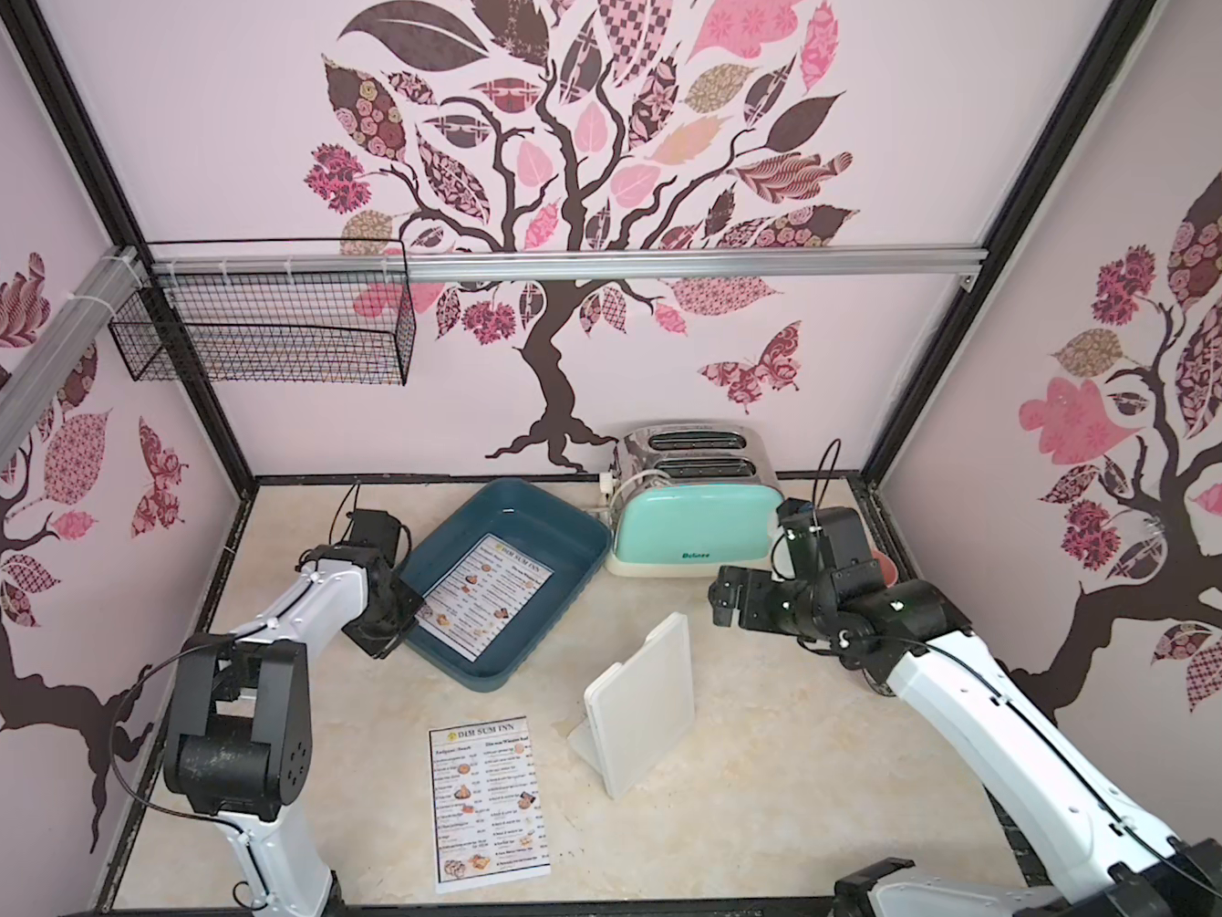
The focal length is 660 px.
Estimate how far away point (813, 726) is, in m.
0.93
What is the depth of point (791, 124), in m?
0.83
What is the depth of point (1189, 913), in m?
0.42
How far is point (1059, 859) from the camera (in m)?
0.43
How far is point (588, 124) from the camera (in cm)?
82.5
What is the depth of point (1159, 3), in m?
0.71
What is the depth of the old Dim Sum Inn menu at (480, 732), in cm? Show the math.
Endpoints: (429, 727), (532, 736)
Real size ≈ 14.3 cm
Apparent size = √((532 - 429)² + (736 - 727)²) = 103 px
Depth = focal length × real size / apparent size = 660 × 14.3 / 103 = 91.6 cm
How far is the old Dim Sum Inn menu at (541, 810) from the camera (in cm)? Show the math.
Endpoints: (532, 736), (550, 883)
Real size ≈ 18.1 cm
Apparent size = √((550 - 532)² + (883 - 736)²) = 148 px
Depth = focal length × real size / apparent size = 660 × 18.1 / 148 = 80.7 cm
